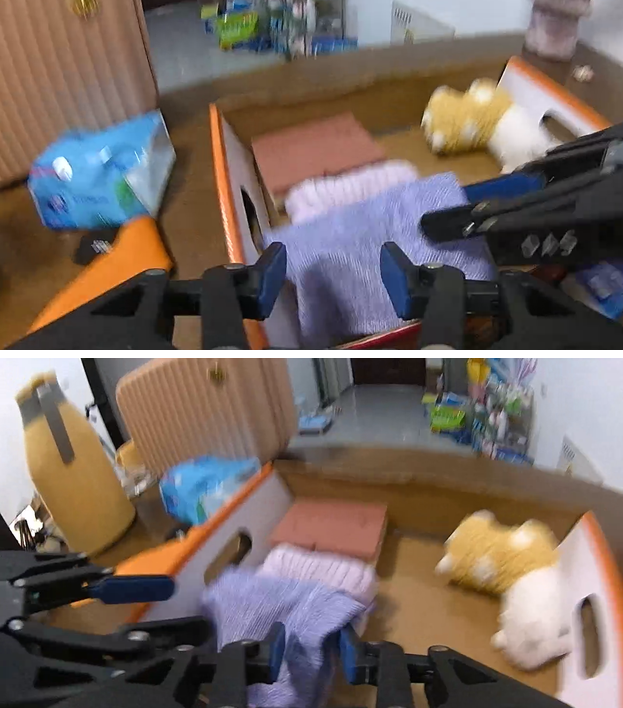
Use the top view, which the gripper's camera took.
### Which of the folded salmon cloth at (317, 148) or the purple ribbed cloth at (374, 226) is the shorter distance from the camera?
I'd say the purple ribbed cloth.

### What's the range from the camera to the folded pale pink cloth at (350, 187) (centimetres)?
25.7 cm, roughly.

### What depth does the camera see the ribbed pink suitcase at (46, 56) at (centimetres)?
26.7 cm or so.

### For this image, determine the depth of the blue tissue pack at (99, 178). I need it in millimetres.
It's about 262 mm away.

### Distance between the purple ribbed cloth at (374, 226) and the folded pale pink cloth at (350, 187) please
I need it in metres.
I'd say 0.043 m.

